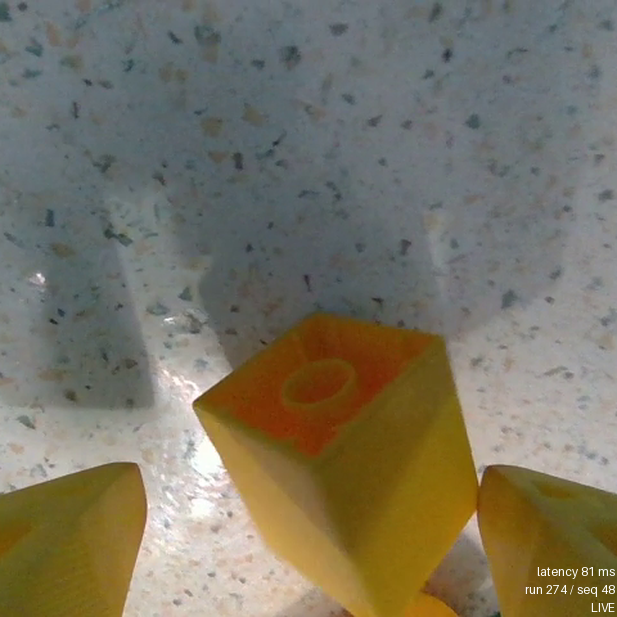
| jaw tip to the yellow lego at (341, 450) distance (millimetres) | 25 |
